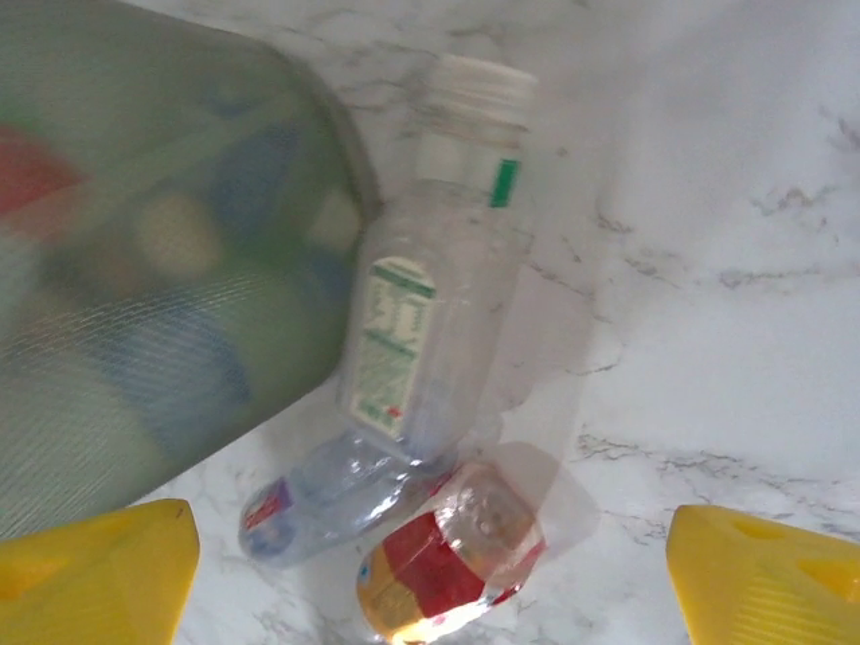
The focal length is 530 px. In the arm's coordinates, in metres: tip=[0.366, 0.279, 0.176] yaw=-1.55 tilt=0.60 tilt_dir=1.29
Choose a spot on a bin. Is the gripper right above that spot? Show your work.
Bin: pixel (135, 269)
Spot straight below the gripper: (640, 331)
Error right in the image ≈ -0.116 m
Error up in the image ≈ 0.034 m
Image right, in the arm's axes = (cos(yaw), sin(yaw)) = (cos(-1.55), sin(-1.55)) = (0.021, -1.000)
Image up, in the arm's axes = (-sin(yaw), cos(yaw)) = (1.000, 0.021)
Move = error right · image right + error up · image up = -0.116 · (0.021, -1.000) + 0.034 · (1.000, 0.021) = (0.032, 0.117) m
New position = tip + move = (0.366, 0.279) + (0.032, 0.117) = (0.398, 0.396) m
Distance to move = √(0.032² + 0.117²) = 0.121 m
Lined up (within 0.02 m)? 0.121 ≥ 0.02, so no
